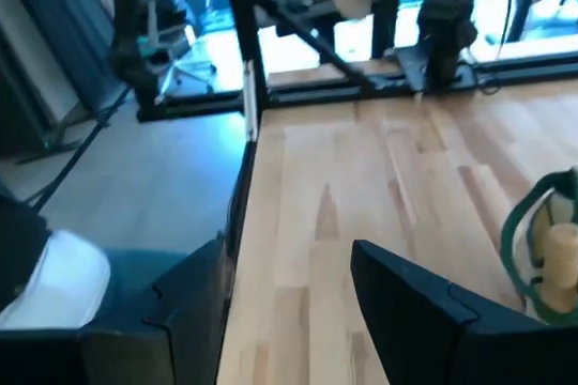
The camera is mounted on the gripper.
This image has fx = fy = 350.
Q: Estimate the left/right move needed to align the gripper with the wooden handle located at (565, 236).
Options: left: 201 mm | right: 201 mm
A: right: 201 mm
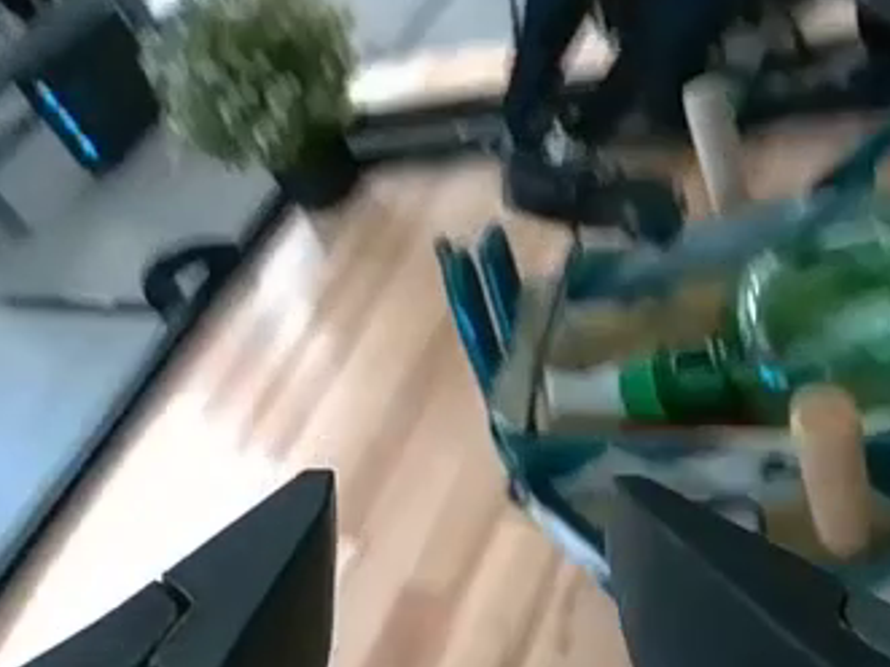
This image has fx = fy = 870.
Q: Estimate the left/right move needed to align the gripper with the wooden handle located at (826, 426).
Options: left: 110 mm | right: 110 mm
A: right: 110 mm
